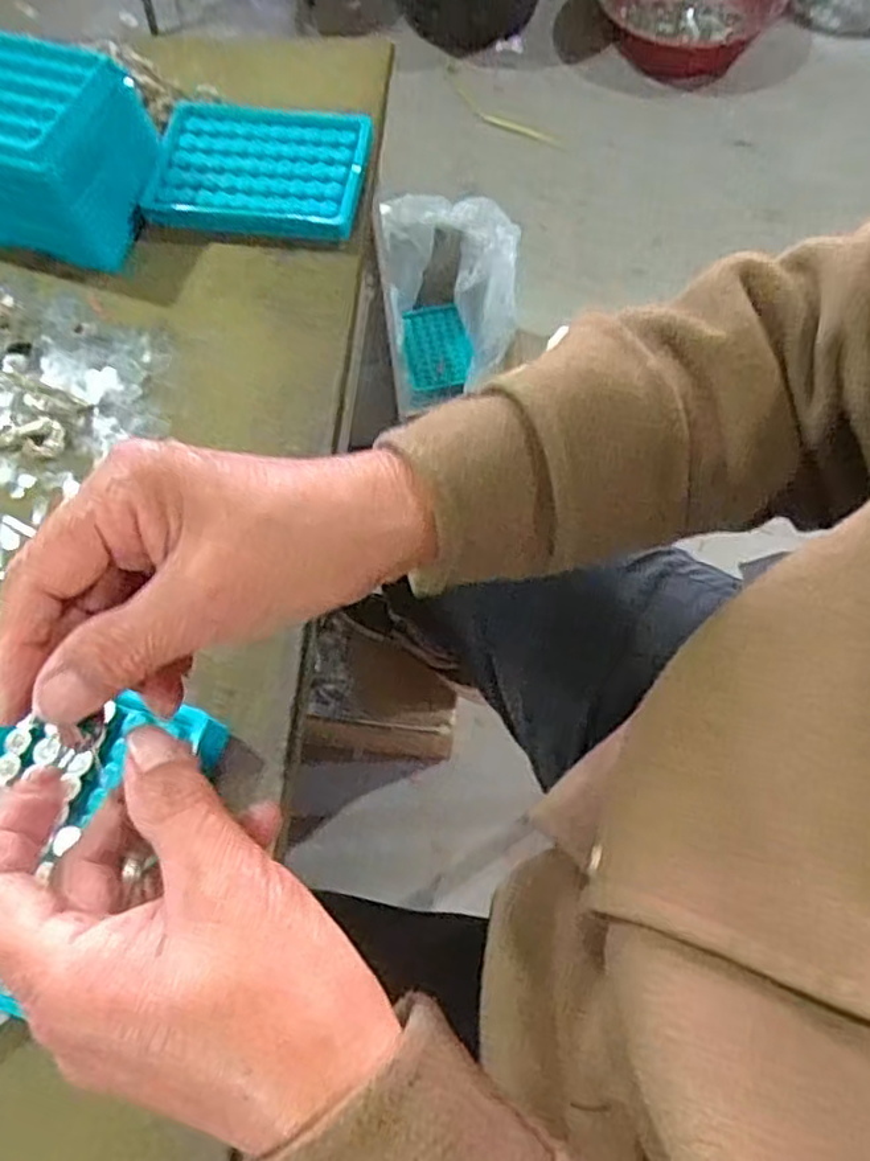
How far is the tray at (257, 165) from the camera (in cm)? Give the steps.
Endpoints: (157, 165), (365, 182)
Actual span: about 13.4 cm
Span in the image = sqrt((365 - 157)^2 + (182 - 165)^2) = 209 px
Focal length: about 800 px
Distance = focal length * actual span / span in the image = 800 * 13.4 / 209 = 51.3 cm
